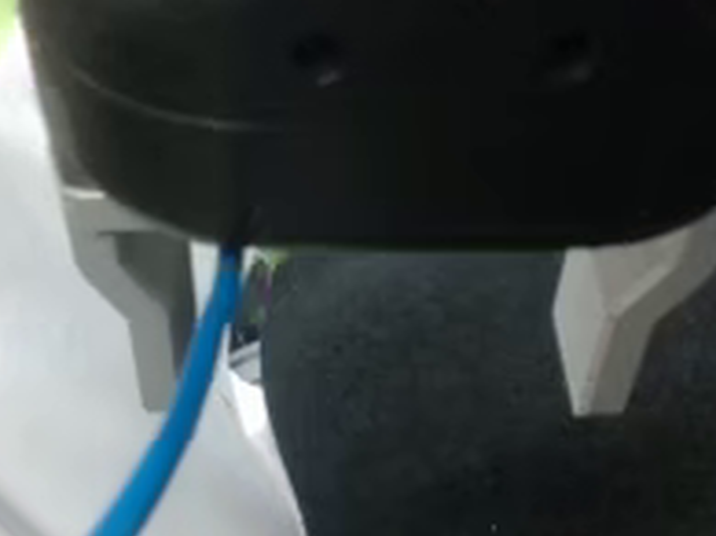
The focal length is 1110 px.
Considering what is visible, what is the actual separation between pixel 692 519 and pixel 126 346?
1.065 feet

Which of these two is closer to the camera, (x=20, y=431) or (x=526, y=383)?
(x=20, y=431)

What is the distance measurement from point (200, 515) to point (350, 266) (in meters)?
0.288

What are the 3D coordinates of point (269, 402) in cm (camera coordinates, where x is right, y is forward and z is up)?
(-6.0, 75.9, -9.2)

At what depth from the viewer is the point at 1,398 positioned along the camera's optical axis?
17.69 inches

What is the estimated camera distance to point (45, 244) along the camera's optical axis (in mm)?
550

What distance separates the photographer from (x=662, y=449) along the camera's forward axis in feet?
2.132

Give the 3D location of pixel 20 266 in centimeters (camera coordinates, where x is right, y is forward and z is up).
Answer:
(-15.8, 51.4, 0.1)

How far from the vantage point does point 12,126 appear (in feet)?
1.843

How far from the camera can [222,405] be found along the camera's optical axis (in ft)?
2.284

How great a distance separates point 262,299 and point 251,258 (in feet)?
0.108

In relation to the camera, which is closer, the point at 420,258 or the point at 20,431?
the point at 20,431

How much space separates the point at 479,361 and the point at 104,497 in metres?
0.297

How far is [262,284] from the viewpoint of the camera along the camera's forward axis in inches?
33.57

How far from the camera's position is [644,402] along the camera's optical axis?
0.665m

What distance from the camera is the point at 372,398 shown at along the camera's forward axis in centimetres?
72.7

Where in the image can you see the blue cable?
(115, 530)
